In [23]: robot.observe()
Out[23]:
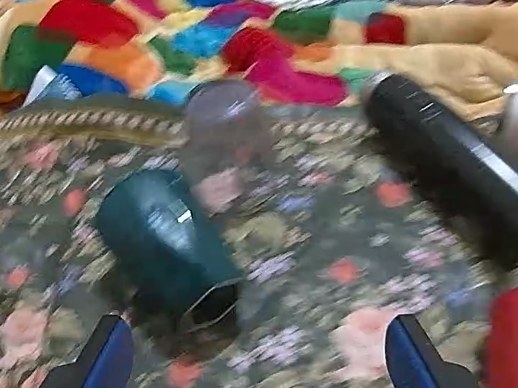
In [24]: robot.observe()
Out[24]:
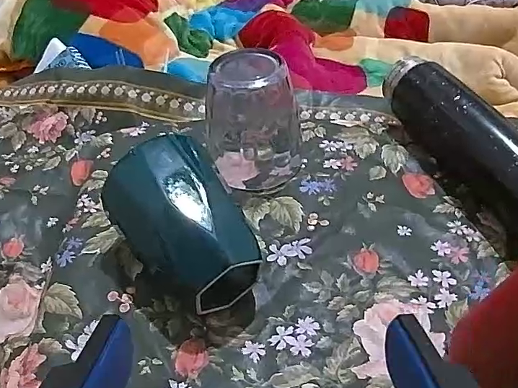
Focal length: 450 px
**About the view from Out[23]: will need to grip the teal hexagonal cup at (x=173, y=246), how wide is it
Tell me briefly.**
Roughly 6.0 centimetres.

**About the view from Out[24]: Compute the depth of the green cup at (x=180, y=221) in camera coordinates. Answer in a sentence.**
I'd say 21.5 centimetres.

